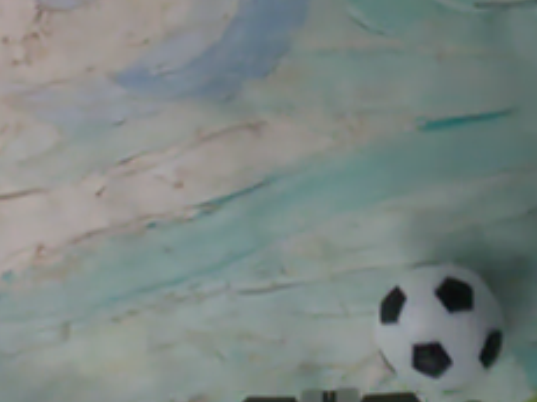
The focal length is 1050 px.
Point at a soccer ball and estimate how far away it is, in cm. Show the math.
Location: (438, 328)
Edge pixels: (403, 277), (475, 379)
Size in the image = sqrt((475 - 403)**2 + (379 - 277)**2) = 125 px
Real size ~ 3.2 cm
Distance from the camera = focal length * real size / size in the image = 1050 * 3.2 / 125 = 26.9 cm
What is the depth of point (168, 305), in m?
0.302
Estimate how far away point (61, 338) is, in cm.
30.4
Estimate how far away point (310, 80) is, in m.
0.298
